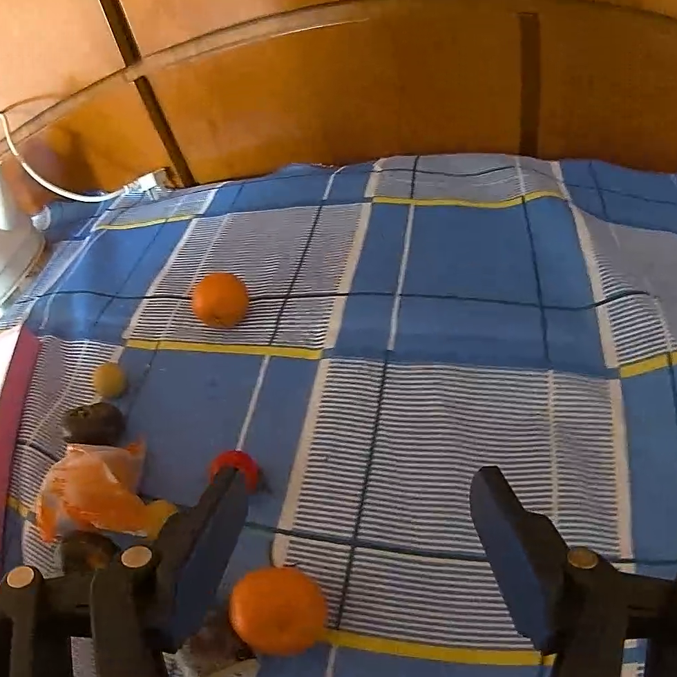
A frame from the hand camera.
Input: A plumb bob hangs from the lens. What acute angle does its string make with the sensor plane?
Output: 51°
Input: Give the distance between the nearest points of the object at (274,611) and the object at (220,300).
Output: 16.9 cm
